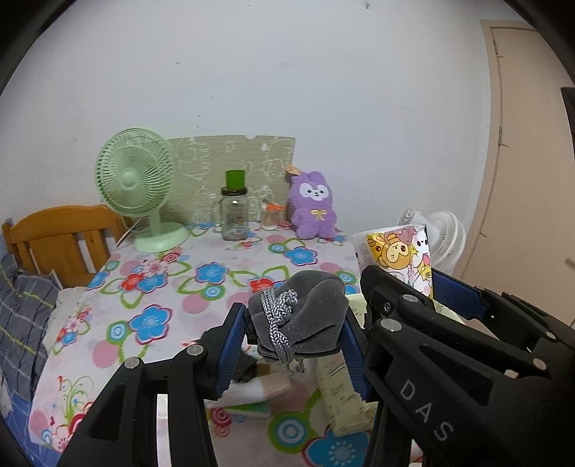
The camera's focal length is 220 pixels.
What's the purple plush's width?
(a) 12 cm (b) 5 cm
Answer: a
